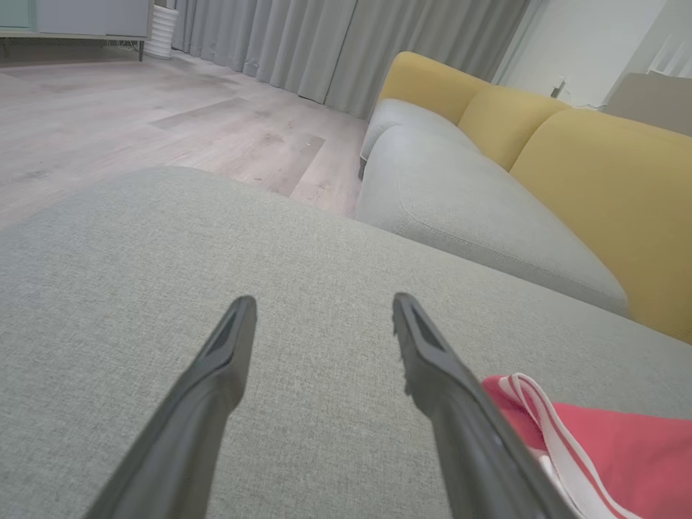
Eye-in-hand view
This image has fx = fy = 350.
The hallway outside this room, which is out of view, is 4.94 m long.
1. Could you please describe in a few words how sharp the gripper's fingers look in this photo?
Somewhat blurry
2. What's the length of the vector from the point at (646,192) to the garment near (639,454)?
~0.898 m
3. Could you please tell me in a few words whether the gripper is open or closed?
It is open
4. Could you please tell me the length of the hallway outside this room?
The hallway is 4.94 m long.
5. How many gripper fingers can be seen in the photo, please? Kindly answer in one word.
Two
6. Tell me how far into the scene the garment near (639,454) sits, measured from the camera.
~0.241 m
